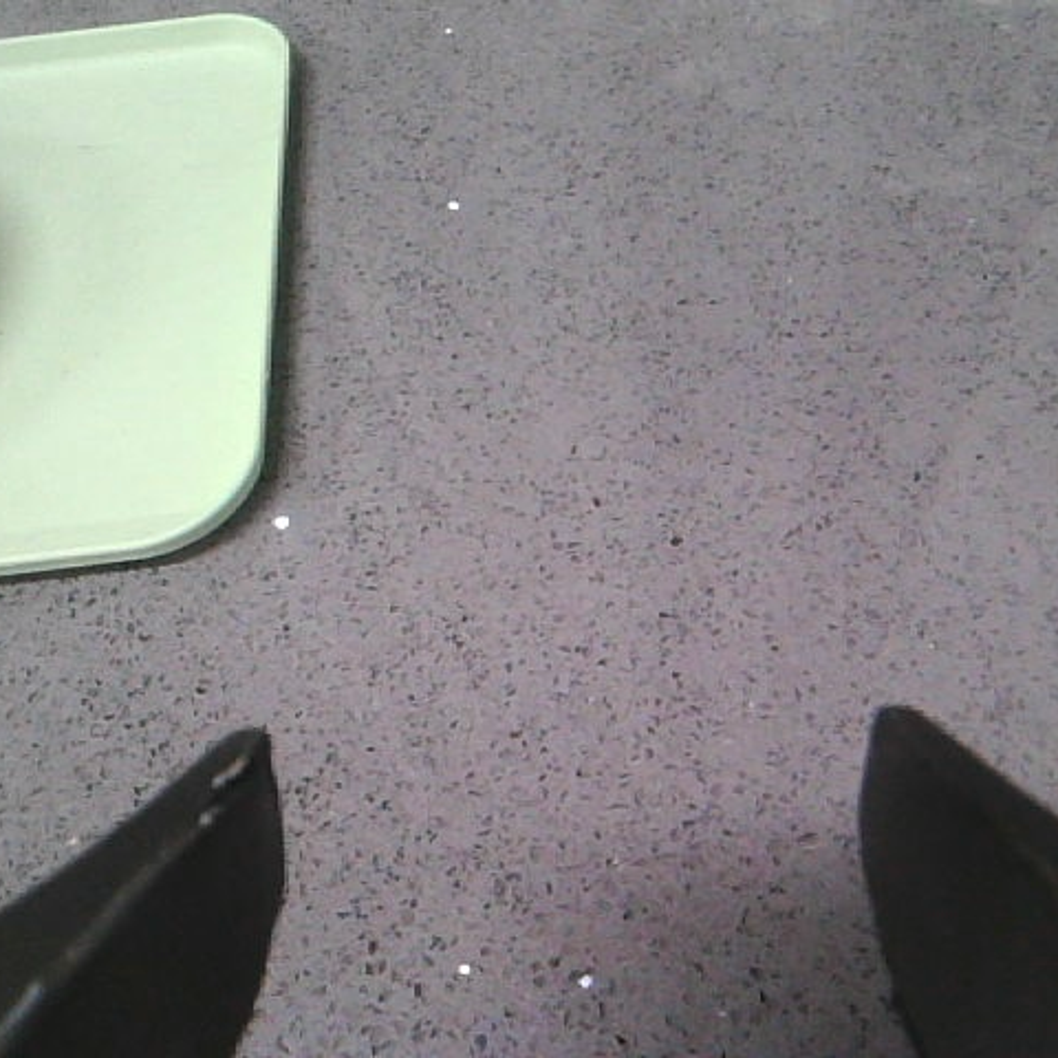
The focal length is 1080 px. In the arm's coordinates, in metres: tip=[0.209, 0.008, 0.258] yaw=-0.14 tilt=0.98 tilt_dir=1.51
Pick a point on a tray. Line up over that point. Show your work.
Tray: at (69, 358)
Going straight down, the gripper lands at: (679, 1047)
Offset right in the picture: about -0.189 m
Offset up in the picture: about 0.214 m
Picture right, in the arm's axes = (cos(yaw), sin(yaw)) = (cos(-0.14), sin(-0.14)) = (0.990, -0.140)
Picture up, in the arm's axes = (-sin(yaw), cos(yaw)) = (0.140, 0.990)
Move = offset right * picture right + offset up * picture up = -0.189 * (0.990, -0.140) + 0.214 * (0.140, 0.990) = (-0.157, 0.238) m
Target = tip + move = (0.209, 0.008) + (-0.157, 0.238) = (0.052, 0.246) m
Length of the move = sqrt((-0.157)^2 + 0.238^2) = 0.285 m
Lined up already (within 0.02 m)? 0.285 >= 0.02, so no
